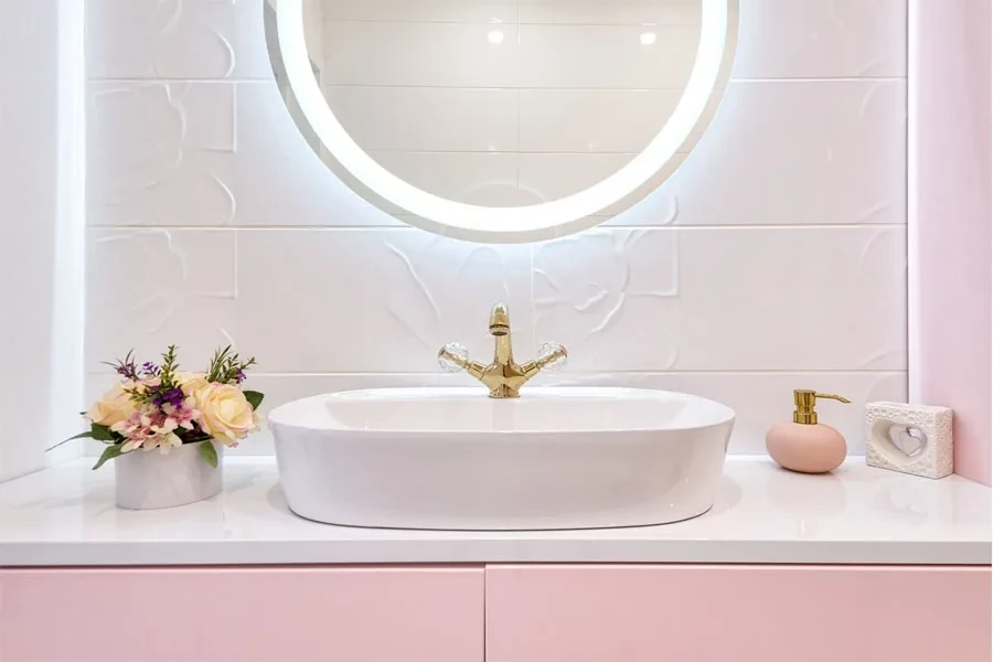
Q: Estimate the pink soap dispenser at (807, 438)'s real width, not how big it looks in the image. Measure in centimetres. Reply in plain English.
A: Somewhere near 11.2 cm.
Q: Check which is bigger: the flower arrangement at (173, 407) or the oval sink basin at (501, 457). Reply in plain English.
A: That's the oval sink basin.
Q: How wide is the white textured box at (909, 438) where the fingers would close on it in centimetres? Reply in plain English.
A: Just about 10.1 cm.
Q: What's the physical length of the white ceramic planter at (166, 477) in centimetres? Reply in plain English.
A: Somewhere around 12.9 cm.
